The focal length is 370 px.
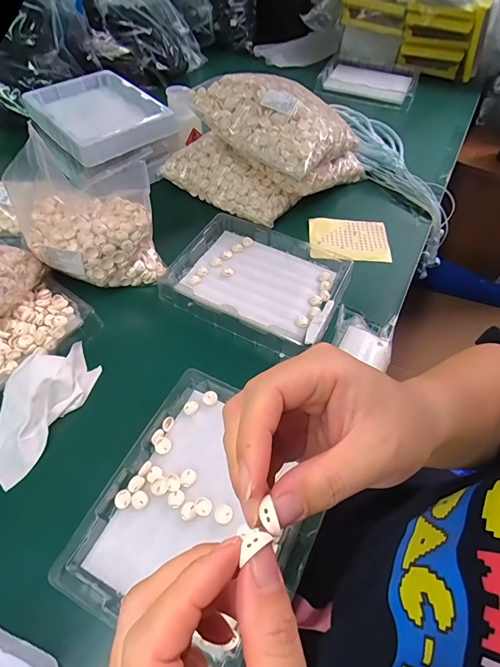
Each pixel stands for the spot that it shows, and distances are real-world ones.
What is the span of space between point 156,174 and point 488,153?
809mm

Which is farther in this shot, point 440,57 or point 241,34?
point 241,34

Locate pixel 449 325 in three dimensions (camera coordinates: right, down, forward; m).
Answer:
(0.600, -0.024, 1.103)

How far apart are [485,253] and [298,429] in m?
1.143

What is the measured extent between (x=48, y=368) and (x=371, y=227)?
1.655 feet

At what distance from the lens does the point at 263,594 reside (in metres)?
0.126

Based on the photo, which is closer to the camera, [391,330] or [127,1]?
[391,330]

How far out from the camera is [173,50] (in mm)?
867

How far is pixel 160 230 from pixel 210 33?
0.692 metres

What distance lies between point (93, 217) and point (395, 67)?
98.5 cm

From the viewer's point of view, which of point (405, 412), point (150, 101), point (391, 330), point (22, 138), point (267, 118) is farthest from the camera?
point (22, 138)

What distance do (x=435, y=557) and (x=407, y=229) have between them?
506 mm

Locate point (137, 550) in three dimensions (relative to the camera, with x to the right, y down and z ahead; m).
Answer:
(-0.098, 0.189, 0.321)

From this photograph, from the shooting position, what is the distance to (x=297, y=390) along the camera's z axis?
0.510 ft

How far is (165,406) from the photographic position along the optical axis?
38.3cm

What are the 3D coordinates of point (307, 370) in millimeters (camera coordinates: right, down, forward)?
(25, 16, 162)

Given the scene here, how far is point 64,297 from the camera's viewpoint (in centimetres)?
47.8

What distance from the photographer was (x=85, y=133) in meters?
0.585

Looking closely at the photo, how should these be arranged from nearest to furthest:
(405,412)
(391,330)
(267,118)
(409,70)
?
1. (405,412)
2. (391,330)
3. (267,118)
4. (409,70)

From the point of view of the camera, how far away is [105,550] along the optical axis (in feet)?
1.049

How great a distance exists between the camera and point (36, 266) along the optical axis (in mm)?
469

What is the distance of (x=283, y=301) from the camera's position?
490 mm
